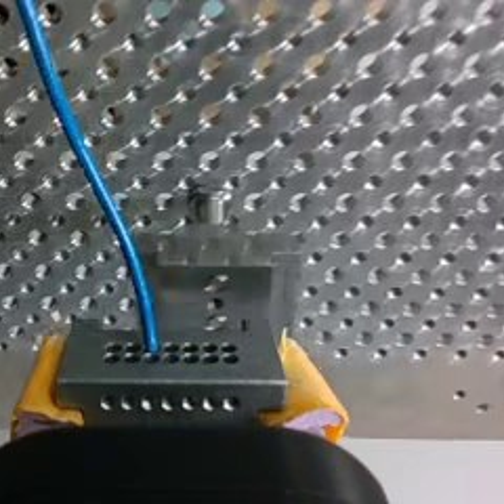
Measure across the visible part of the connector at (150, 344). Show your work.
True size ≈ 4.0 cm
Opposite edges: (64, 344), (276, 344)
Size in the image = 276 - 64 = 212 px
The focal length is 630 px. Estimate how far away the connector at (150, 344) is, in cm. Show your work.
Distance = focal length · true size / size in the image = 630 · 4.0 / 212 = 11.9 cm
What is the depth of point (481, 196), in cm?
27.4
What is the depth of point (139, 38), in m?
0.242
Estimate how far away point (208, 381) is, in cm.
11.0
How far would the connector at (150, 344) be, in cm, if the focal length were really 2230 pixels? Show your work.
Distance = focal length · true size / size in the image = 2230 · 4.0 / 212 = 42.1 cm
